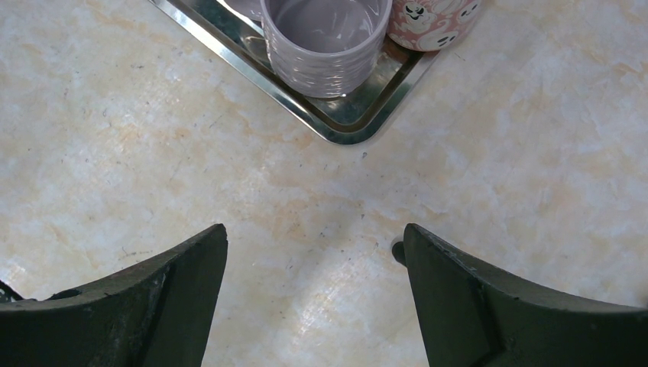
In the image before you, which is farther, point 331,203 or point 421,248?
point 331,203

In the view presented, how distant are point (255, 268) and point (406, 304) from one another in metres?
0.145

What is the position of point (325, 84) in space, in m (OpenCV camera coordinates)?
(0.001, -0.082, 0.267)

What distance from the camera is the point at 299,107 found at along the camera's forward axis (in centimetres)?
30.3

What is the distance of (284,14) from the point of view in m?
0.304

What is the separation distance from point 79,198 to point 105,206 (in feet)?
0.080

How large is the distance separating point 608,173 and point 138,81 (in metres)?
0.453

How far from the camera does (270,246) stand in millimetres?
307

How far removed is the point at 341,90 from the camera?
287 millimetres

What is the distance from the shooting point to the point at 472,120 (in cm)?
31.0

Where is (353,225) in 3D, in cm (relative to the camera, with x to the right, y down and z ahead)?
(2.7, 3.7, 30.9)

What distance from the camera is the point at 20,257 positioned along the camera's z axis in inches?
11.84

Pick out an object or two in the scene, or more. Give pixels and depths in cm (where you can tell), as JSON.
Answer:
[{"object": "lilac mug", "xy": [324, 46]}, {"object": "steel tray", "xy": [344, 126], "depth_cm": 30.6}]

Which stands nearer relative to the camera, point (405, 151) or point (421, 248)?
point (421, 248)

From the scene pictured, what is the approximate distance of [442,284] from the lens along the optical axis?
0.343 feet

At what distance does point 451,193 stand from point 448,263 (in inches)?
8.95

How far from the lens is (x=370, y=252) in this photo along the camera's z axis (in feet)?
1.015
